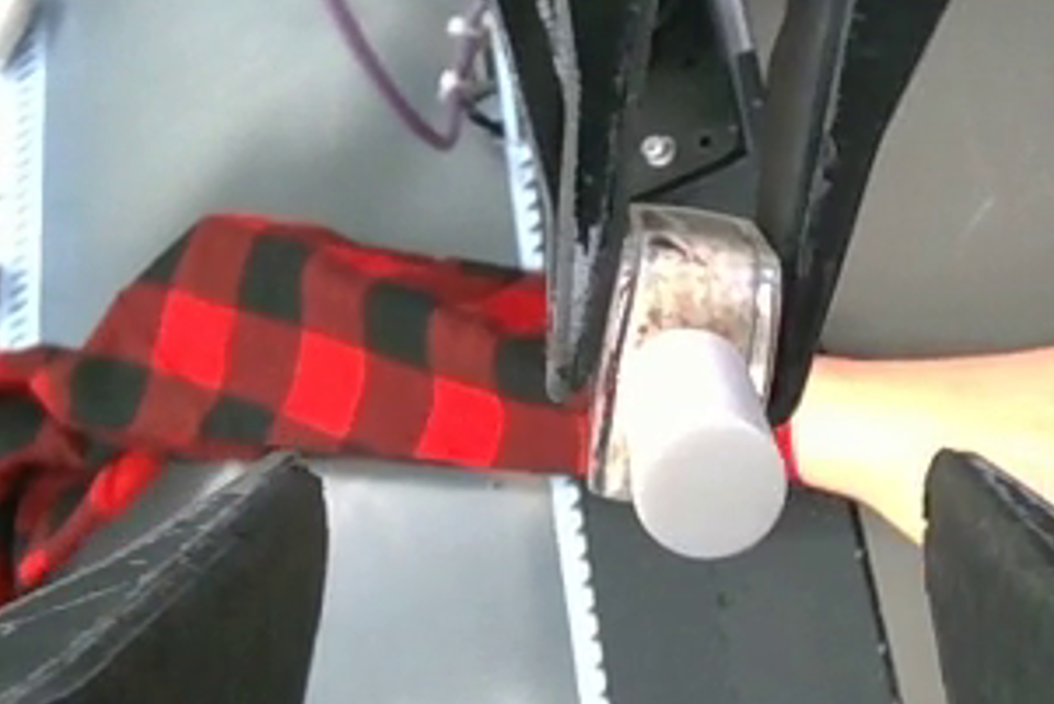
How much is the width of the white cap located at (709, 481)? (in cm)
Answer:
Just about 1.5 cm.
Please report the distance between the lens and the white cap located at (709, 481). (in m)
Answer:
About 0.139 m from the camera.
